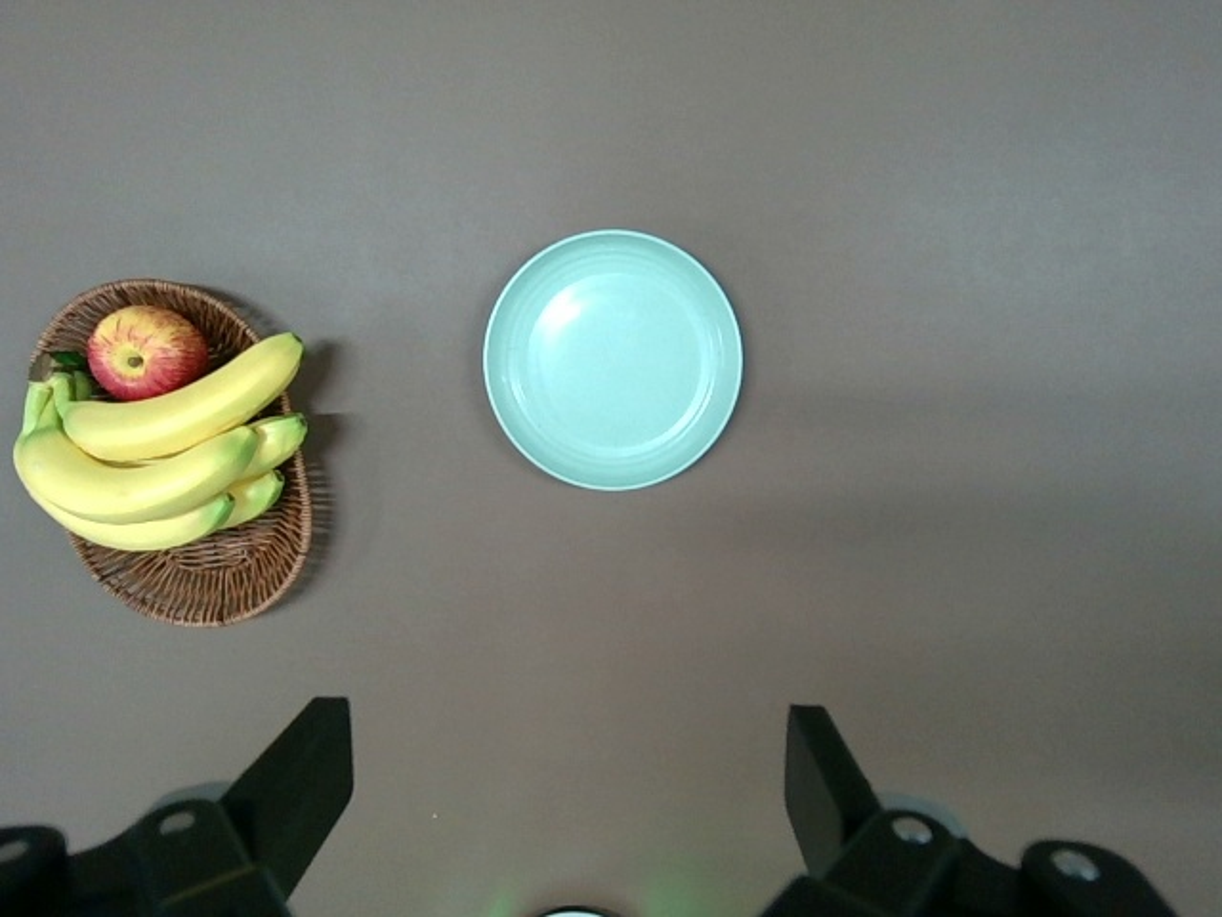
1. What's the plate at (613,344)'s width?
199 mm
2. How far off is the red-yellow apple from whoever took this picture?
526 mm
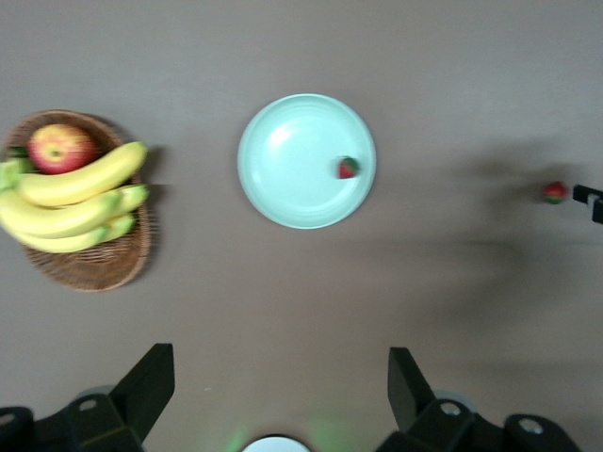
3. How far off is the plate at (296,141) from whoever took this picture?
550 mm
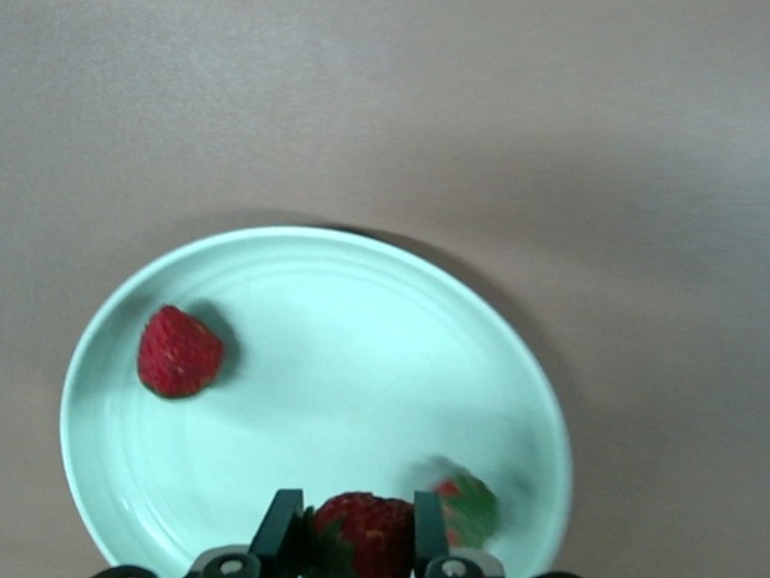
4. How far off is the red strawberry at (179,353) from whoever took this picture?
204 mm
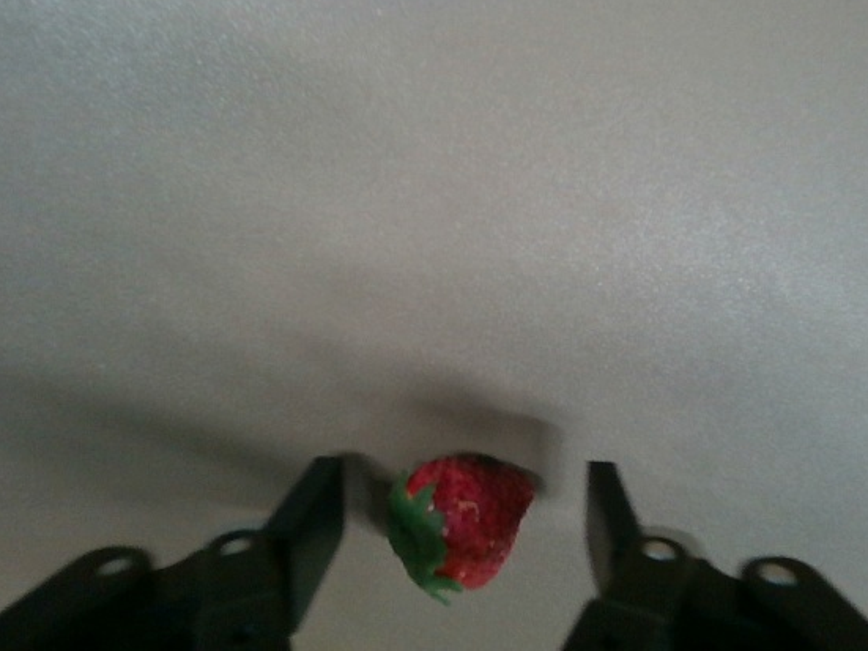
5. How far off is the red strawberry from whoever took this picture?
136 mm
